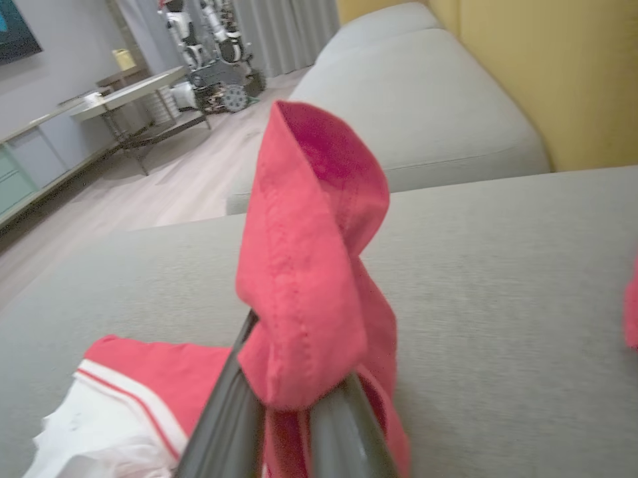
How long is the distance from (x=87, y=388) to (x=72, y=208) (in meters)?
2.16

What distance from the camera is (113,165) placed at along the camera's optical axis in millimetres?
2447

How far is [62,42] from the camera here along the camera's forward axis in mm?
2285

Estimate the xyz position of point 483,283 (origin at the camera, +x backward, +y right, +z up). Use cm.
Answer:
(-26.5, 12.7, -3.5)

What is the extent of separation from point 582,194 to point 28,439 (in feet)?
1.81

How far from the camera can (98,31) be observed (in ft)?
8.49

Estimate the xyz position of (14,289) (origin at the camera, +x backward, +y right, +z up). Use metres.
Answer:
(-1.278, -1.336, -0.217)

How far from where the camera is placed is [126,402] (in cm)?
22.9

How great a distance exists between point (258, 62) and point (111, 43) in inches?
53.21

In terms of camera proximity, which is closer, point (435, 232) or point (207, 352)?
point (207, 352)

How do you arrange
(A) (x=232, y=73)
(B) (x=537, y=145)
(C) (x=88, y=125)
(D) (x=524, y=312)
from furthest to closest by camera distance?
(A) (x=232, y=73)
(C) (x=88, y=125)
(B) (x=537, y=145)
(D) (x=524, y=312)

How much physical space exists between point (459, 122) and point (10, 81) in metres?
2.72

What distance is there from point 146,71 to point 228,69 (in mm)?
748

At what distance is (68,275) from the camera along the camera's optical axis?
0.47 m

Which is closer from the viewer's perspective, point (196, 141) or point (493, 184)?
point (493, 184)

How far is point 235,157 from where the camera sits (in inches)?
72.64

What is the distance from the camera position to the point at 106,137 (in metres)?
2.33

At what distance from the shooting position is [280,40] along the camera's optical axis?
10.832 ft

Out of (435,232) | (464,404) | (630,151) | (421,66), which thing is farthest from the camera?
(421,66)

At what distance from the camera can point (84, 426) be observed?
222mm

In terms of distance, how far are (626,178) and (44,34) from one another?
3.19m

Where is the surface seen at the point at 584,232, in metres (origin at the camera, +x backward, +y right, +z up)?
(-0.287, 0.217, 0.005)
